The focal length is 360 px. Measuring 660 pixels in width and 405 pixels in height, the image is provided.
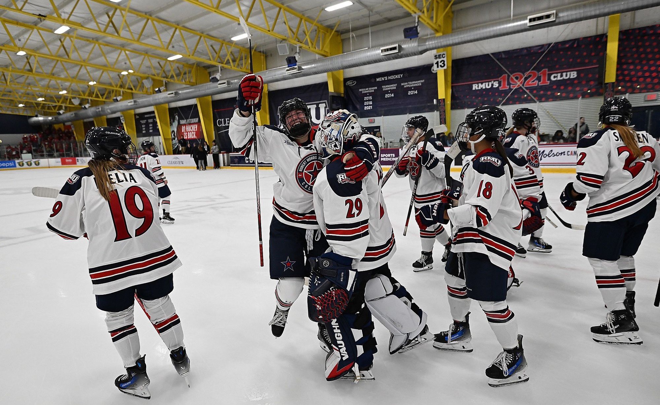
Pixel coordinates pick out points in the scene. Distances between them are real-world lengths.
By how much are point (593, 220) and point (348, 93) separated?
538 inches

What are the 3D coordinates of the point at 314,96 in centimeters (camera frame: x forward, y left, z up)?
(1590, 68, 469)

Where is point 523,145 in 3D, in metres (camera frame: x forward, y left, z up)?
(3.43, -1.84, 0.55)

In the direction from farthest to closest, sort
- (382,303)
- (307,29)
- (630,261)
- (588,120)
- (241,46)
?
(241,46) > (307,29) > (588,120) > (630,261) > (382,303)

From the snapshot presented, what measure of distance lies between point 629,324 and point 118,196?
2.84 m

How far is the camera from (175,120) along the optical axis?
69.1ft

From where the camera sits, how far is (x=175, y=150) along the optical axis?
21.3 meters

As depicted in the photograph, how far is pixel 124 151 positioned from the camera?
179cm

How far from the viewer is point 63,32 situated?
11.8 m

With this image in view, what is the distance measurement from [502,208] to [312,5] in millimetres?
11937

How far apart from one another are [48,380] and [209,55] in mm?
16152

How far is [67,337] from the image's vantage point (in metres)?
2.43

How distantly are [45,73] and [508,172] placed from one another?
79.7 ft

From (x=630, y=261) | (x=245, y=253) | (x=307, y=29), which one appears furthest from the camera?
(x=307, y=29)

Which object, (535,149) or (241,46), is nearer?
(535,149)

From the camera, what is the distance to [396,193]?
306 inches

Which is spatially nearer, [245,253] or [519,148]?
[519,148]

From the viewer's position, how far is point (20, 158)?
2258 cm

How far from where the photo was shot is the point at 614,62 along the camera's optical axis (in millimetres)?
9703

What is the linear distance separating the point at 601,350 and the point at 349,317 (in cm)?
147

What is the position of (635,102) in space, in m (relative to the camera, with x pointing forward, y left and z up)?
(9.84, -8.33, 2.72)

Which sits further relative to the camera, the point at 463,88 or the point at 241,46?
the point at 241,46

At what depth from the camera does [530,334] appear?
2236 millimetres
